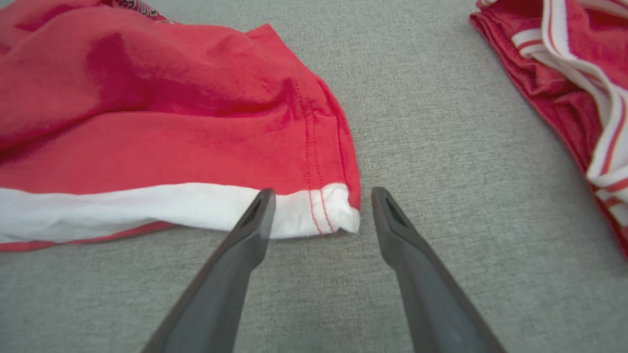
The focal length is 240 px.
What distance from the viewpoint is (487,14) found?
156mm

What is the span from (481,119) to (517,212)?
0.052m

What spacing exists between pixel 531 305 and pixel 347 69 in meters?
0.151

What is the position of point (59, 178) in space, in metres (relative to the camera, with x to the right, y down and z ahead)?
(-0.129, 0.001, 0.116)

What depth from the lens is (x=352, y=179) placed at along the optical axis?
11.6cm

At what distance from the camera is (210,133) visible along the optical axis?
0.125m

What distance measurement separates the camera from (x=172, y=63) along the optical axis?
11.7cm

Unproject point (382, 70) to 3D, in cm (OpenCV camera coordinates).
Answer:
(4.4, -6.7, 15.3)

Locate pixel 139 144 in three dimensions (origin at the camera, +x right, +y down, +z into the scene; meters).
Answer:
(-0.089, -0.016, 0.121)

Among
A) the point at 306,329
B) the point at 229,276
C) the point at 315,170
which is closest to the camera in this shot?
the point at 229,276

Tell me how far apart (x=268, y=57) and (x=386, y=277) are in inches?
4.97

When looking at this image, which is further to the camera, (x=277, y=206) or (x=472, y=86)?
(x=472, y=86)

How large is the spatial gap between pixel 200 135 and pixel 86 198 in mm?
61

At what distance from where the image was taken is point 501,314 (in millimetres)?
93

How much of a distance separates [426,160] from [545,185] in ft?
0.185

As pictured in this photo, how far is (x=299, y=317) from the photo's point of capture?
0.099 m

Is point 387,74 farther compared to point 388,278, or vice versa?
point 387,74

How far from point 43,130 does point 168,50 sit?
0.079m

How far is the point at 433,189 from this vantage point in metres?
0.116

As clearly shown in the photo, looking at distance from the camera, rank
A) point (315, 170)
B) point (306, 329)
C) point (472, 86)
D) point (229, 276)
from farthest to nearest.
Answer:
point (472, 86) > point (315, 170) > point (306, 329) > point (229, 276)

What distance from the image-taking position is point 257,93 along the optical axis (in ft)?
0.424

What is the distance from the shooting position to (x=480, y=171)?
118 millimetres

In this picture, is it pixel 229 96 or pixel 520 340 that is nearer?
pixel 520 340
